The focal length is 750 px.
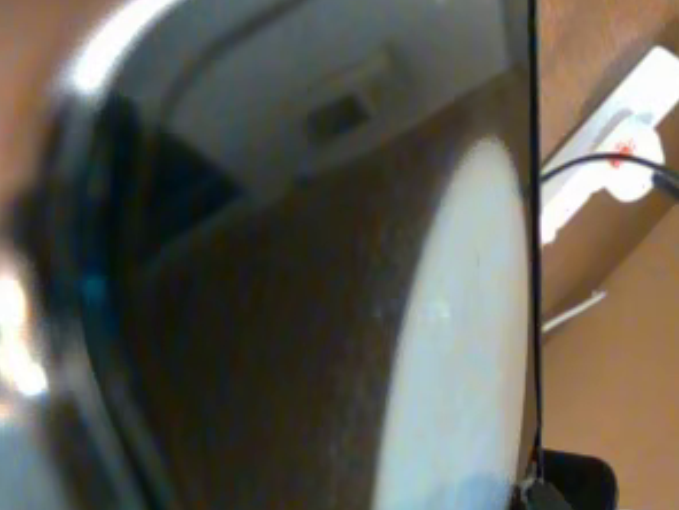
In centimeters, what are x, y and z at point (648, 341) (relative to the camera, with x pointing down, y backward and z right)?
(10.2, -84.0, 36.5)

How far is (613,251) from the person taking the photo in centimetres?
82.0

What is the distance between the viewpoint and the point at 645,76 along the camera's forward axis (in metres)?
0.520

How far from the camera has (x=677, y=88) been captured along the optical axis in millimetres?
535

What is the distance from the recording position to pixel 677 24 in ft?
1.709

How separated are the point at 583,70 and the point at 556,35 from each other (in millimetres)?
62

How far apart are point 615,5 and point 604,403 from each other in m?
0.537

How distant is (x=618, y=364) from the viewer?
2.783 feet

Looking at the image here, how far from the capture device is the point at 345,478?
6.0 cm

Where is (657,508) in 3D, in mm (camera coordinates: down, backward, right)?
(284, -787, 353)

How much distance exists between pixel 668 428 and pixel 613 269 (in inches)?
7.79

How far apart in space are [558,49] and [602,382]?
0.531 meters

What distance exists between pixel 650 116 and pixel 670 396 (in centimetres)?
41.7

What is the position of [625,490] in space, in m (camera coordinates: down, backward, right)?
(0.268, -0.806, 0.323)

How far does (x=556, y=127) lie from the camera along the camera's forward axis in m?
0.508

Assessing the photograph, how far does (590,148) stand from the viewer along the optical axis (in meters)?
0.526

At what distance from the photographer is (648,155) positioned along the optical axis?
0.513m
